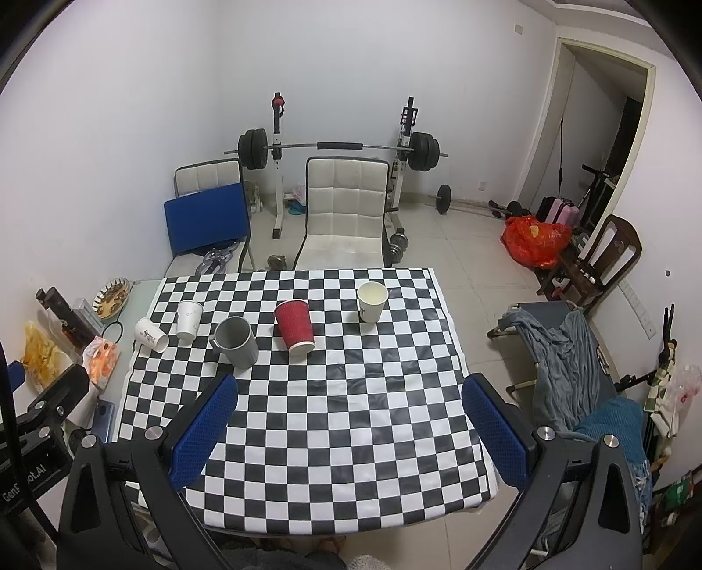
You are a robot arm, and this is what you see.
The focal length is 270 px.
Q1. If a crop mistakenly cut the cot out of the photo, which half was removed, left or right?
A1. right

Q2. If the photo were rotated 360 degrees, which side would the cot end up on, right or left?
A2. right

Q3. If the cream cup located at x=371, y=302 should be pushed away from the white printed cup located at x=151, y=336, do the fingers go on its left or right side in the camera image?
A3. left

Q4. If a person looks straight into the lens, is the white printed cup located at x=151, y=336 on their left side relative to the red paper cup located at x=295, y=326?
A4. no

